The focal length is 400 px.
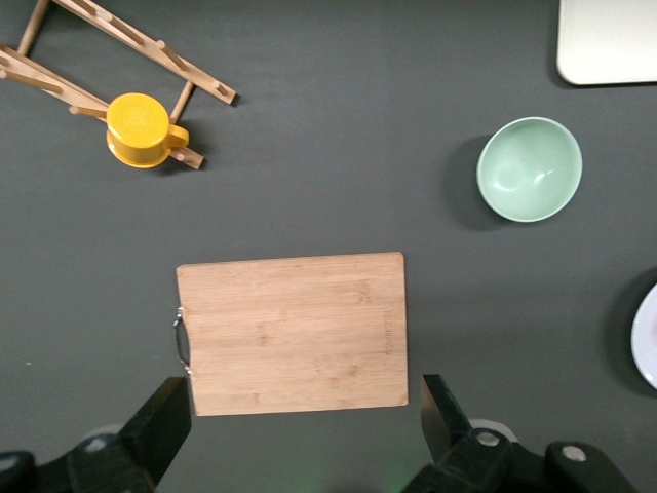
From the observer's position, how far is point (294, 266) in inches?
22.67

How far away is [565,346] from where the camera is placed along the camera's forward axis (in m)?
0.61

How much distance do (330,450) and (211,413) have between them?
196 millimetres

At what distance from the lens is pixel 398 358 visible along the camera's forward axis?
59.9cm

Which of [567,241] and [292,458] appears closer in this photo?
[567,241]

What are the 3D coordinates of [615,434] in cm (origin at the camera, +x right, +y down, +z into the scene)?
(45.2, 29.3, 62.8)

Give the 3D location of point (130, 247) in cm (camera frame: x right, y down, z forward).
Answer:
(-29.6, -0.6, 58.4)

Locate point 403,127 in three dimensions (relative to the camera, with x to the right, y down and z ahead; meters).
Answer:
(0.101, -0.173, 0.557)

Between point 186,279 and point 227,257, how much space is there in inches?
2.66

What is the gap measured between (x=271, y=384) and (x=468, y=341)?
30.8 cm

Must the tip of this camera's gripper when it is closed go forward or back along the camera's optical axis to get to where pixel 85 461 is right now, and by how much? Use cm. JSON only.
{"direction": "back", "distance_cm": 6.7}

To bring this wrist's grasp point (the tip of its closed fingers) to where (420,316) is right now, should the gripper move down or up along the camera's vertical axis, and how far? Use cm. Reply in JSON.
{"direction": "down", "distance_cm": 3.7}

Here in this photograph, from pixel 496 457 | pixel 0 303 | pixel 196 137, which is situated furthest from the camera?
pixel 0 303

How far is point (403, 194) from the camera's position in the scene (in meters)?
0.57

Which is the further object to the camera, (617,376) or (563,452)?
(617,376)

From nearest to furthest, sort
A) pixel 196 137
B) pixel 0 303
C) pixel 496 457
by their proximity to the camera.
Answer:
pixel 496 457, pixel 196 137, pixel 0 303

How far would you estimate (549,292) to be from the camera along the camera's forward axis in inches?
23.35

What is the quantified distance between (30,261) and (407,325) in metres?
0.57

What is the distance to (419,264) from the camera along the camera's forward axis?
587mm

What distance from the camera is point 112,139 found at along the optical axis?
18.49 inches

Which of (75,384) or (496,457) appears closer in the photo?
(496,457)

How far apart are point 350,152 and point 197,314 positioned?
0.33m

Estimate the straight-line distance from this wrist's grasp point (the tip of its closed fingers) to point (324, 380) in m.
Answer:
0.46

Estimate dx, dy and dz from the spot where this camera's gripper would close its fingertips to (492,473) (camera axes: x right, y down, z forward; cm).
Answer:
(4.7, -1.1, -7.4)

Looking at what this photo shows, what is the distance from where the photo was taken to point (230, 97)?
0.54m

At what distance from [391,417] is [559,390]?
267 millimetres

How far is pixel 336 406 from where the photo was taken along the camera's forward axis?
24.08 inches
